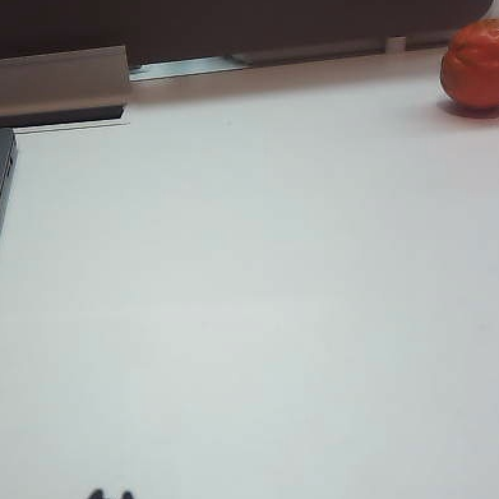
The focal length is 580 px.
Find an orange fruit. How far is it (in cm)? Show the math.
Pixel: (490, 61)
Opposite edges: (490, 19), (490, 107)
Apparent size = 107 - 19 = 88 px
Real size ≈ 7.3 cm
Distance from the camera = focal length * real size / apparent size = 580 * 7.3 / 88 = 48.1 cm
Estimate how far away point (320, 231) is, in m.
0.399
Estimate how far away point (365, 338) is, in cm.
30.7
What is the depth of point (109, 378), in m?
0.306
